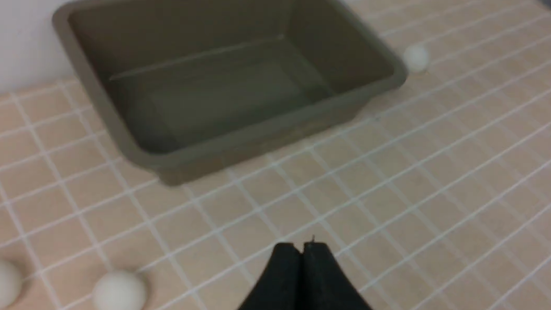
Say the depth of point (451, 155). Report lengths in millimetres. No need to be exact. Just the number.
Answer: 564
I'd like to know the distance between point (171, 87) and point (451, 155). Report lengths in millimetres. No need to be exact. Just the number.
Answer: 342
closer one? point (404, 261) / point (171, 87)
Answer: point (404, 261)
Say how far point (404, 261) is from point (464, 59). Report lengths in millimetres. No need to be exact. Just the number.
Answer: 371
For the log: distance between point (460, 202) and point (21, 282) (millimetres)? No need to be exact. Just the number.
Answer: 432
